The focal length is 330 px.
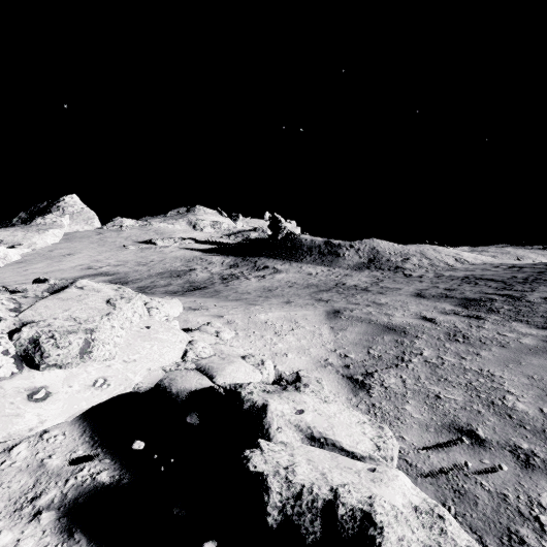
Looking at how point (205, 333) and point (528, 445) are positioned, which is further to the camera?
point (205, 333)

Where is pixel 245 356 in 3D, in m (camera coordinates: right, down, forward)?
(-0.29, 0.86, 3.49)

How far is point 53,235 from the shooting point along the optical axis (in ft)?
116

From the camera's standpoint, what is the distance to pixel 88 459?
7.52 ft

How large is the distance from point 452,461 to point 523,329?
422 centimetres

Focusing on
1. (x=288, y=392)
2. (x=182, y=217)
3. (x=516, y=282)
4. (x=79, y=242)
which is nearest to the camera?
(x=288, y=392)

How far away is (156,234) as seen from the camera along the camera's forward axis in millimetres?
44763

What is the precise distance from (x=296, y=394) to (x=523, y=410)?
7.76ft

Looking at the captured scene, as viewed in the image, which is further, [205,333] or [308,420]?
[205,333]

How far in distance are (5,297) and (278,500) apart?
2557 mm

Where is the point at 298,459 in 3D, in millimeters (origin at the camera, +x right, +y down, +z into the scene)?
(152, 1082, 1962)

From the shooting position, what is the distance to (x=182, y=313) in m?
6.35

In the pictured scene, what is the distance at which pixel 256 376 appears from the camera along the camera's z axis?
3.18 metres

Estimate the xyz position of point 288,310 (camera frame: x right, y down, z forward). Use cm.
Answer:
(36, 82, 753)

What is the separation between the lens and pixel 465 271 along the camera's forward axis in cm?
1817

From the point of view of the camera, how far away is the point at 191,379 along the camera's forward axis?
2.87 metres

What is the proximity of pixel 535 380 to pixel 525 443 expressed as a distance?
53.1 inches

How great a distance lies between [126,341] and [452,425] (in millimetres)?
3005

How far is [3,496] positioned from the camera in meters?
1.95

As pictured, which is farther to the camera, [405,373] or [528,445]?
[405,373]

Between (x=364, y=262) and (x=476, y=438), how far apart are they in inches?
932

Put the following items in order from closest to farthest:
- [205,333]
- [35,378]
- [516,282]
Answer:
[35,378] → [205,333] → [516,282]

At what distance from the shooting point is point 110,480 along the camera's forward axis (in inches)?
84.7
